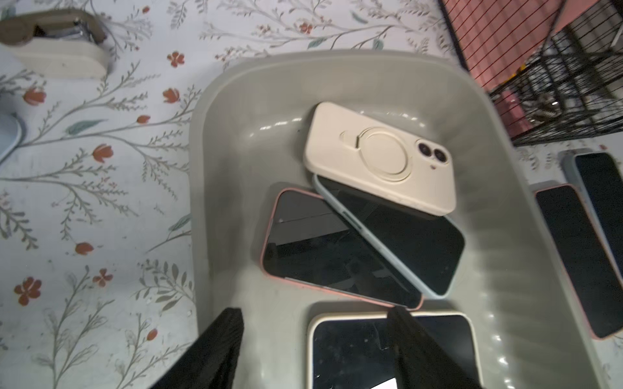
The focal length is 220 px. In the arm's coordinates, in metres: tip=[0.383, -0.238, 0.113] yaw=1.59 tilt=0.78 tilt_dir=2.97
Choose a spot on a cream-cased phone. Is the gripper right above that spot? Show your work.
Cream-cased phone: pixel (360, 151)
Where the gripper would land: (291, 293)
Error right in the image ~ 0.058 m
Error up in the image ~ 0.113 m
Image right, in the arm's axes = (cos(yaw), sin(yaw)) = (cos(1.59), sin(1.59)) = (-0.019, 1.000)
Image up, in the arm's axes = (-sin(yaw), cos(yaw)) = (-1.000, -0.019)
Move = error right * image right + error up * image up = 0.058 * (-0.019, 1.000) + 0.113 * (-1.000, -0.019) = (-0.114, 0.056) m
New position = tip + move = (0.383, -0.238) + (-0.114, 0.056) = (0.269, -0.182) m
Distance to move = sqrt((-0.114)**2 + 0.056**2) = 0.127 m
Lined up (within 0.02 m)? 0.127 >= 0.02, so no
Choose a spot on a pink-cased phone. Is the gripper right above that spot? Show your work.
Pink-cased phone: pixel (381, 303)
Where the gripper would land: (291, 293)
Error right in the image ~ 0.077 m
Error up in the image ~ -0.008 m
Image right, in the arm's axes = (cos(yaw), sin(yaw)) = (cos(1.59), sin(1.59)) = (-0.019, 1.000)
Image up, in the arm's axes = (-sin(yaw), cos(yaw)) = (-1.000, -0.019)
Move = error right * image right + error up * image up = 0.077 * (-0.019, 1.000) + (-0.008) * (-1.000, -0.019) = (0.007, 0.077) m
New position = tip + move = (0.383, -0.238) + (0.007, 0.077) = (0.390, -0.161) m
Distance to move = sqrt(0.007**2 + 0.077**2) = 0.077 m
Lined up (within 0.02 m)? 0.077 >= 0.02, so no
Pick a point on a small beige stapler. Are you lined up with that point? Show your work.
Small beige stapler: pixel (53, 39)
Where the gripper would land: (291, 293)
Error right in the image ~ -0.198 m
Error up in the image ~ 0.187 m
Image right, in the arm's axes = (cos(yaw), sin(yaw)) = (cos(1.59), sin(1.59)) = (-0.019, 1.000)
Image up, in the arm's axes = (-sin(yaw), cos(yaw)) = (-1.000, -0.019)
Move = error right * image right + error up * image up = -0.198 * (-0.019, 1.000) + 0.187 * (-1.000, -0.019) = (-0.183, -0.202) m
New position = tip + move = (0.383, -0.238) + (-0.183, -0.202) = (0.200, -0.440) m
Distance to move = sqrt((-0.183)**2 + (-0.202)**2) = 0.273 m
Lined up (within 0.02 m)? 0.273 >= 0.02, so no
